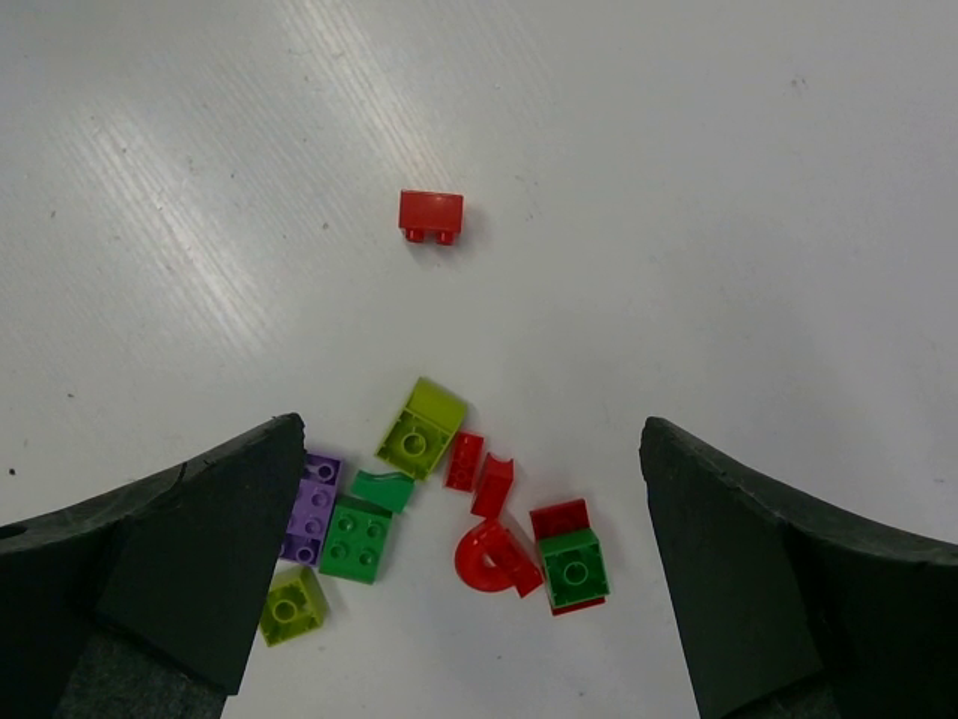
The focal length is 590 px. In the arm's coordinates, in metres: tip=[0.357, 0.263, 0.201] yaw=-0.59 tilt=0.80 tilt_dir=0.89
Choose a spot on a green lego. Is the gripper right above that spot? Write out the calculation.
Green lego: at (357, 535)
Where the gripper would land: (454, 361)
Gap right in the picture: about -0.055 m
Gap up in the picture: about -0.094 m
Picture right, in the arm's axes = (cos(yaw), sin(yaw)) = (cos(-0.59), sin(-0.59)) = (0.831, -0.556)
Picture up, in the arm's axes = (-sin(yaw), cos(yaw)) = (0.556, 0.831)
Move = gap right * picture right + gap up * picture up = -0.055 * (0.831, -0.556) + (-0.094) * (0.556, 0.831) = (-0.098, -0.048) m
Target = tip + move = (0.357, 0.263) + (-0.098, -0.048) = (0.259, 0.215) m
Distance to move = sqrt((-0.098)^2 + (-0.048)^2) = 0.109 m
Lined up (within 0.02 m)? 0.109 >= 0.02, so no
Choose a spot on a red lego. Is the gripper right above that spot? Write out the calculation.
Red lego: at (424, 210)
Where the gripper would land: (454, 361)
Gap right in the picture: about -0.015 m
Gap up in the picture: about 0.079 m
Picture right, in the arm's axes = (cos(yaw), sin(yaw)) = (cos(-0.59), sin(-0.59)) = (0.831, -0.556)
Picture up, in the arm's axes = (-sin(yaw), cos(yaw)) = (0.556, 0.831)
Move = gap right * picture right + gap up * picture up = -0.015 * (0.831, -0.556) + 0.079 * (0.556, 0.831) = (0.031, 0.074) m
Target = tip + move = (0.357, 0.263) + (0.031, 0.074) = (0.388, 0.337) m
Distance to move = sqrt(0.031^2 + 0.074^2) = 0.080 m
Lined up (within 0.02 m)? 0.080 >= 0.02, so no
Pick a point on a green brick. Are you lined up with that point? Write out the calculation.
Green brick: at (574, 565)
Where the gripper would land: (454, 361)
Gap right in the picture: about 0.062 m
Gap up in the picture: about -0.107 m
Picture right, in the arm's axes = (cos(yaw), sin(yaw)) = (cos(-0.59), sin(-0.59)) = (0.831, -0.556)
Picture up, in the arm's axes = (-sin(yaw), cos(yaw)) = (0.556, 0.831)
Move = gap right * picture right + gap up * picture up = 0.062 * (0.831, -0.556) + (-0.107) * (0.556, 0.831) = (-0.008, -0.123) m
Target = tip + move = (0.357, 0.263) + (-0.008, -0.123) = (0.349, 0.140) m
Distance to move = sqrt((-0.008)^2 + (-0.123)^2) = 0.123 m
Lined up (within 0.02 m)? 0.123 >= 0.02, so no
